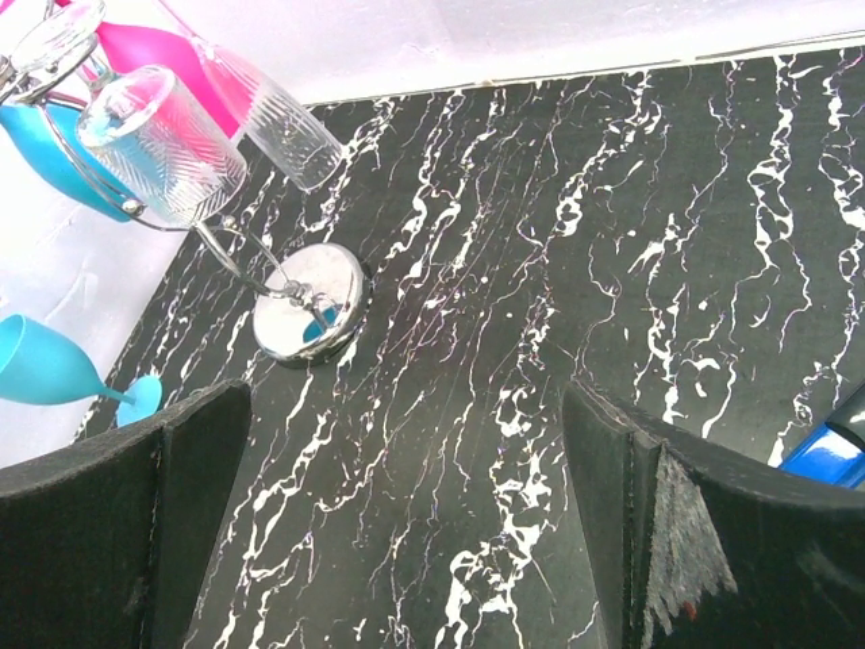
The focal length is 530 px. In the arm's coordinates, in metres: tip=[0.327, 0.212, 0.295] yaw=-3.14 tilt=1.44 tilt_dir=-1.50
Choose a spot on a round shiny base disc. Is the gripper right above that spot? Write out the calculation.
Round shiny base disc: at (289, 334)
Spot straight below the gripper: (603, 539)
Error right in the picture ≈ -0.278 m
Error up in the picture ≈ 0.221 m
Picture right, in the arm's axes = (cos(yaw), sin(yaw)) = (cos(-3.14), sin(-3.14)) = (-1.000, -0.002)
Picture up, in the arm's axes = (-sin(yaw), cos(yaw)) = (0.002, -1.000)
Move = error right · picture right + error up · picture up = -0.278 · (-1.000, -0.002) + 0.221 · (0.002, -1.000) = (0.278, -0.220) m
Goal = tip + move = (0.327, 0.212) + (0.278, -0.220) = (0.605, -0.008) m
Distance to move = √(0.278² + (-0.220)²) = 0.355 m
Lined up (within 0.02 m)? 0.355 ≥ 0.02, so no
